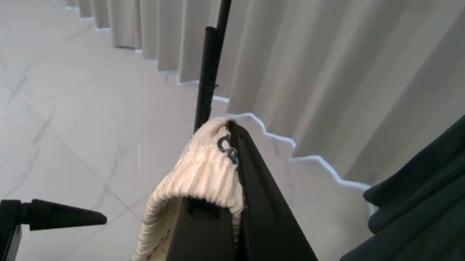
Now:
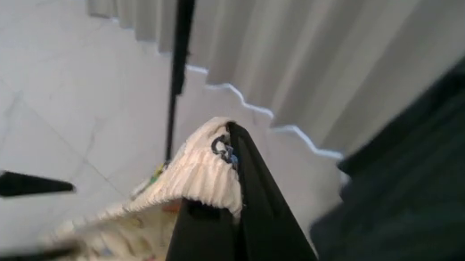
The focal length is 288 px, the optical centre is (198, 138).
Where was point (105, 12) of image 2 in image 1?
[130, 44]
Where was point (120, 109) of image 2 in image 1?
[143, 137]
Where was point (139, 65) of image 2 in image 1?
[161, 94]
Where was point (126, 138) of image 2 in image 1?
[148, 166]
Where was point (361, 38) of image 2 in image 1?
[386, 69]
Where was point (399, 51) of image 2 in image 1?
[427, 81]
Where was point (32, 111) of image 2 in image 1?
[59, 139]
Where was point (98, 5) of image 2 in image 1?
[123, 38]
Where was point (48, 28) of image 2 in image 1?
[76, 59]
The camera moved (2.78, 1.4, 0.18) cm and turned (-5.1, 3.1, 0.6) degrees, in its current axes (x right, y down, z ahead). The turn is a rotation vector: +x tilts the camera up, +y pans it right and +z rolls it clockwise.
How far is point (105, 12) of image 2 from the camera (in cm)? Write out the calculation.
In image 1: (130, 44)
Lens distortion: small
Corrected for the turn = (130, 44) rotated by (5.1, -3.1, -0.6) degrees = (109, 14)
Disparity in x = 109 - 105 = 4 px, too small to triangulate
Depth by eye ≈ 182.8 cm
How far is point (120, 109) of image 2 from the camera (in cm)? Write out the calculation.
In image 1: (143, 137)
Lens distortion: small
Corrected for the turn = (143, 137) rotated by (5.1, -3.1, -0.6) degrees = (126, 112)
Disparity in x = 126 - 120 = 6 px, too small to triangulate
Depth by eye ≈ 138.6 cm
